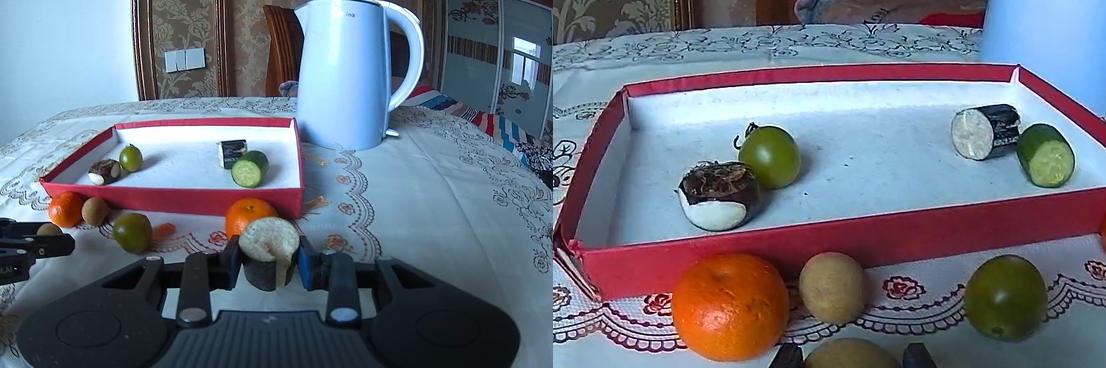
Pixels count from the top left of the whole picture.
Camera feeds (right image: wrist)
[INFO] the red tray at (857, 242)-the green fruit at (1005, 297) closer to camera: the green fruit
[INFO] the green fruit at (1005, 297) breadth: 3.4 cm
